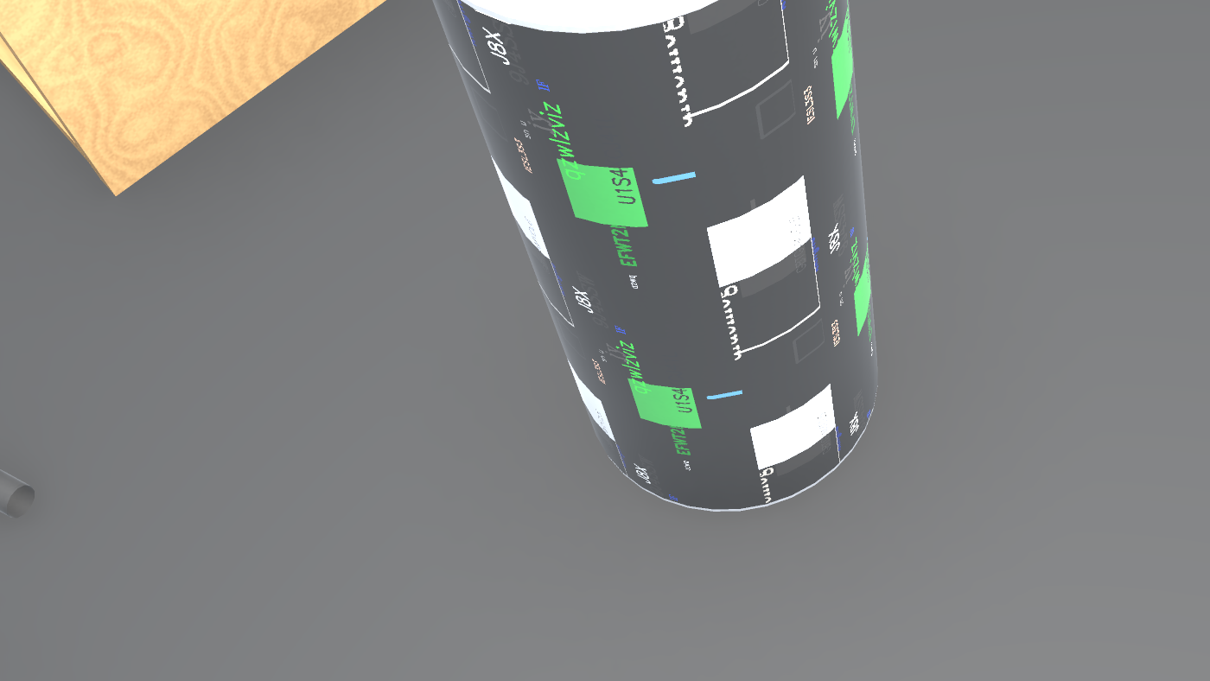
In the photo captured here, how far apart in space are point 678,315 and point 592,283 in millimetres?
13

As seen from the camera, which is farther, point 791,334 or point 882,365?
point 882,365

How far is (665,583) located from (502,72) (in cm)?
12.0

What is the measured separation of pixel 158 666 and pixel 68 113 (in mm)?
115

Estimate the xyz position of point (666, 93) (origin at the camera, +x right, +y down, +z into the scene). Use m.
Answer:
(0.007, -0.029, 0.204)

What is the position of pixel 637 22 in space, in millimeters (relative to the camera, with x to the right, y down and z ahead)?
(4, -36, 193)

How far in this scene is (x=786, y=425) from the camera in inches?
10.92

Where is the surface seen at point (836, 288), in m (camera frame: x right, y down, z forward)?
(0.035, -0.008, 0.258)

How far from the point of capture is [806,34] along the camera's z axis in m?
0.210

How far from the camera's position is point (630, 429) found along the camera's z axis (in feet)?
0.929

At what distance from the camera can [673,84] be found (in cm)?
20.3

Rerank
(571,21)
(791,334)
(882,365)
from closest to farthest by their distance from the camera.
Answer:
1. (571,21)
2. (791,334)
3. (882,365)

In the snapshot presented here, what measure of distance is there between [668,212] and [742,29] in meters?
0.032

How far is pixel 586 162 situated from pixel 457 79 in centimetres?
15.8

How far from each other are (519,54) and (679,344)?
64mm

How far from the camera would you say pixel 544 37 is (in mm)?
197

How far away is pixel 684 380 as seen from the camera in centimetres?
26.1

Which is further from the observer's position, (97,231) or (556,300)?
(97,231)

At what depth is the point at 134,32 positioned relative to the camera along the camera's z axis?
34.4 cm

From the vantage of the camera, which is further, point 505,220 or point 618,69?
point 505,220

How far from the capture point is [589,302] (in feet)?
0.820

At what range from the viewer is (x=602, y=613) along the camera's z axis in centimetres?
29.8

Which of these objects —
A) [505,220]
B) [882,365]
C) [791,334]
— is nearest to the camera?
[791,334]
